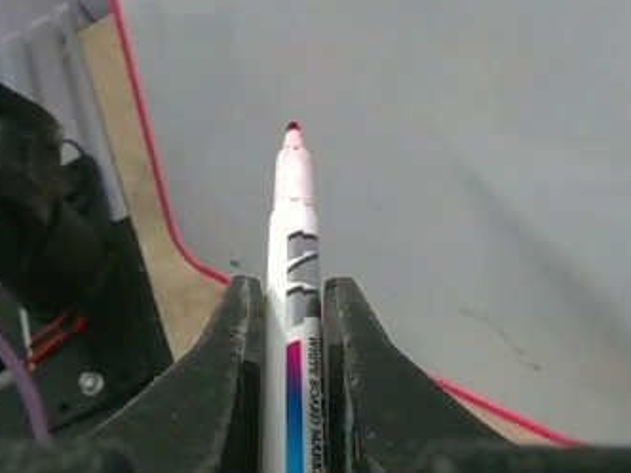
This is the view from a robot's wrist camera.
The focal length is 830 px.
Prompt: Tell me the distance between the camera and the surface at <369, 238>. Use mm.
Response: 374

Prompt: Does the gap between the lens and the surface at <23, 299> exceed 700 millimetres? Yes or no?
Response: No.

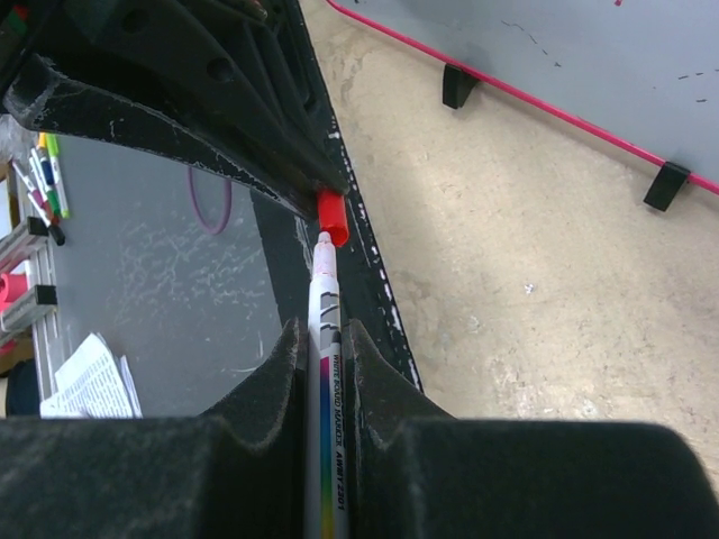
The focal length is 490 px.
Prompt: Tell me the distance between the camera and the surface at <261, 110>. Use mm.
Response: 171

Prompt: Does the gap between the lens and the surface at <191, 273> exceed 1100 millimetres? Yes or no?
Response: No.

